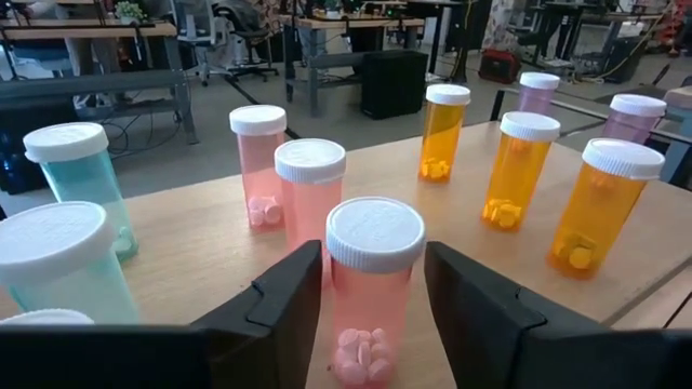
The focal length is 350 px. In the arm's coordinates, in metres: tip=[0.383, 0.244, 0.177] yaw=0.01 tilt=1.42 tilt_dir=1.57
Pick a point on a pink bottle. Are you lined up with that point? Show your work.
Pink bottle: pixel (372, 286)
Spot straight below the gripper: (380, 258)
Gap right in the image ≈ -0.003 m
Gap up in the image ≈ -0.017 m
Image right, in the arm's axes = (cos(yaw), sin(yaw)) = (cos(0.01), sin(0.01)) = (1.000, 0.010)
Image up, in the arm's axes = (-sin(yaw), cos(yaw)) = (-0.010, 1.000)
Move = gap right × image right + gap up × image up = -0.003 × (1.000, 0.010) + (-0.017) × (-0.010, 1.000) = (-0.003, -0.017) m
Goal = tip + move = (0.383, 0.244) + (-0.003, -0.017) = (0.380, 0.227) m
Distance to move = √((-0.003)² + (-0.017)²) = 0.017 m
Lined up (within 0.02 m)? 0.017 < 0.02, so yes
